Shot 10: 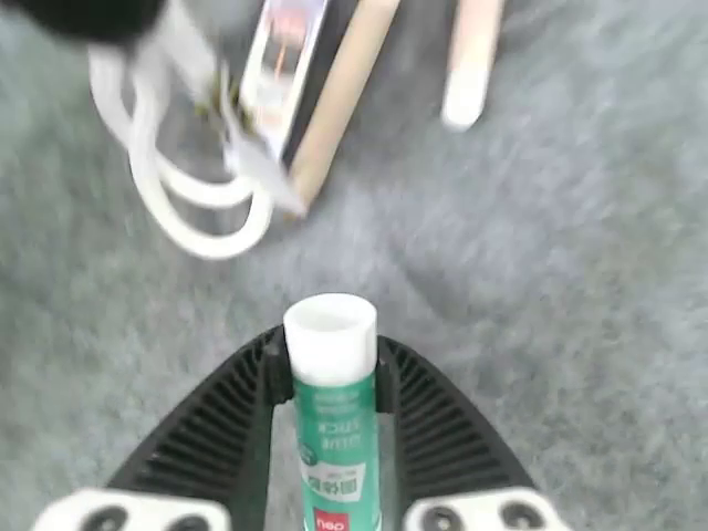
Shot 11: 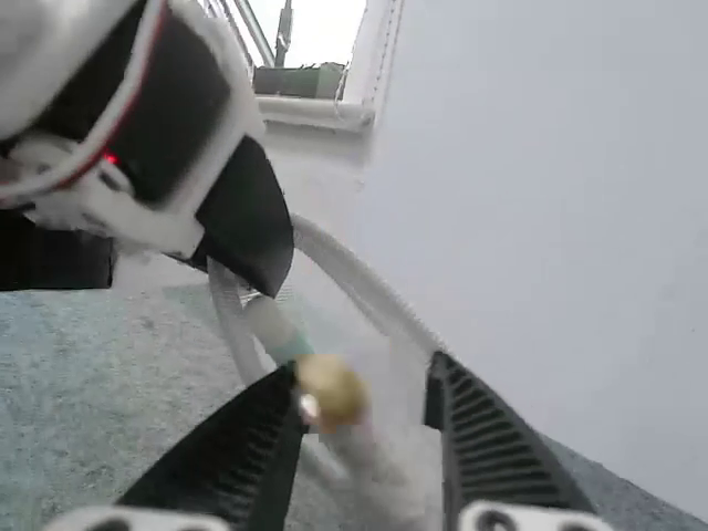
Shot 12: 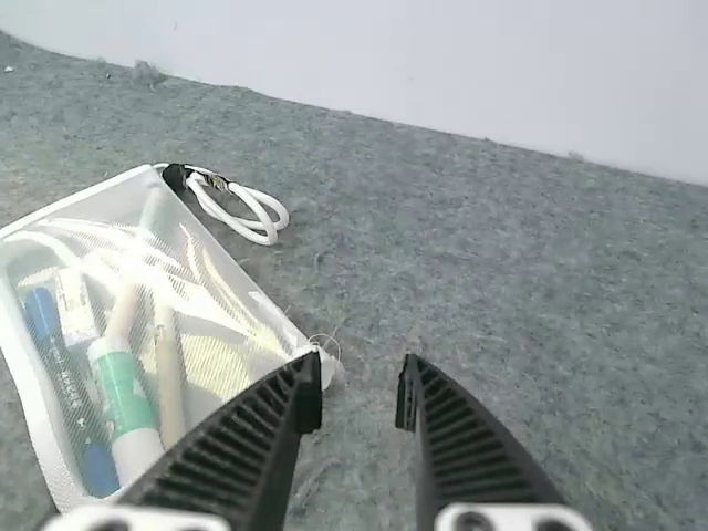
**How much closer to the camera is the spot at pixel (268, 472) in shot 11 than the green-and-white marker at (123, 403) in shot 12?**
15.5 centimeters

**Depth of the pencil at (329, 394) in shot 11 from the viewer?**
Approx. 12.1 centimeters

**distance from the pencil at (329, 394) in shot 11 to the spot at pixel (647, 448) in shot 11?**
Approx. 33.5 centimeters

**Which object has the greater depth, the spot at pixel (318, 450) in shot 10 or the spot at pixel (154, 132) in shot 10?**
The spot at pixel (154, 132) in shot 10

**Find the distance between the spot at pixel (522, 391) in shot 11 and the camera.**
Approx. 42.3 centimeters

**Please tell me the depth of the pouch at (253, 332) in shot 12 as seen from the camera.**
Approx. 26.7 centimeters

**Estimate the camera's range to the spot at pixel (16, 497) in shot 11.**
Approx. 23.4 centimeters

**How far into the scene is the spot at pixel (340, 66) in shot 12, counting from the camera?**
Approx. 38.4 centimeters

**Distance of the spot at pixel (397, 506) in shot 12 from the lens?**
Approx. 21.0 centimeters

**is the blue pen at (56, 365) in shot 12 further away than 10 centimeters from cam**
Yes

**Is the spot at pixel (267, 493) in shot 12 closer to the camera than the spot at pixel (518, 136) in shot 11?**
Yes

